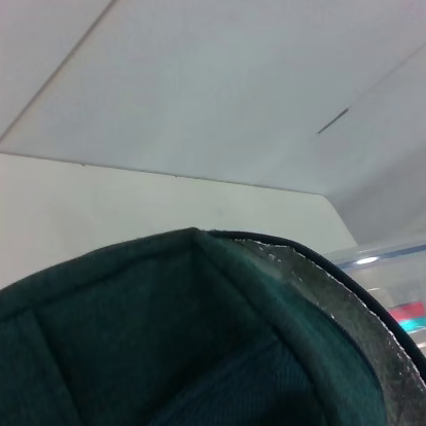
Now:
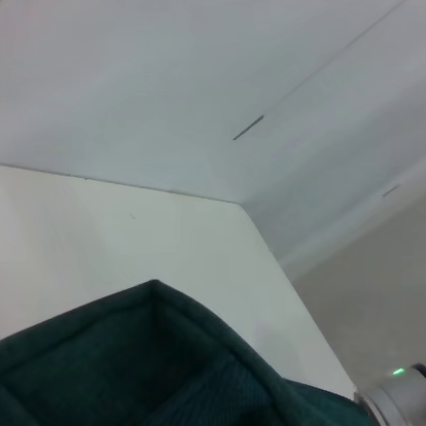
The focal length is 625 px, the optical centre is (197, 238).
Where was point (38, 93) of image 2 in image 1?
[134, 99]
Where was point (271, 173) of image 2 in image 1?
[356, 164]
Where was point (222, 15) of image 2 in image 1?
[307, 17]
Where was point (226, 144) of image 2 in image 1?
[311, 138]
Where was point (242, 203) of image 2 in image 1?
[326, 194]
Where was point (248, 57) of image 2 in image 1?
[333, 53]
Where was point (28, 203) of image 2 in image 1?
[124, 200]
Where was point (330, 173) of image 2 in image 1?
[418, 162]
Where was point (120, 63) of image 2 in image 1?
[209, 67]
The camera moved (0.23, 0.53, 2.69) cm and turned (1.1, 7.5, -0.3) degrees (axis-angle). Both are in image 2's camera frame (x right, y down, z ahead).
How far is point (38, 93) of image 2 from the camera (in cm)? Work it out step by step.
In image 1: (134, 99)
Lens distortion: small
Corrected for the turn = (134, 99) rotated by (-1.1, -7.5, 0.3) degrees = (51, 108)
Shift in y = 108 - 93 = 15 px
Pixels from centre = 108 - 238 = -130 px
Depth = (focal length * move down - pixels from centre * move ahead) / shift = (625 * 0.53 - (-130) * 2.69) / 15 = (331.25 - (-349.7)) / 15 = 680.95 / 15 = 45.4 cm
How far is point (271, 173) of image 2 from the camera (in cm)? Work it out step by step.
In image 1: (356, 164)
Lens distortion: small
Corrected for the turn = (356, 164) rotated by (-1.1, -7.5, 0.3) degrees = (271, 178)
Shift in y = 178 - 173 = 5 px, too small to triangulate
Depth by eye: about 86.9 cm
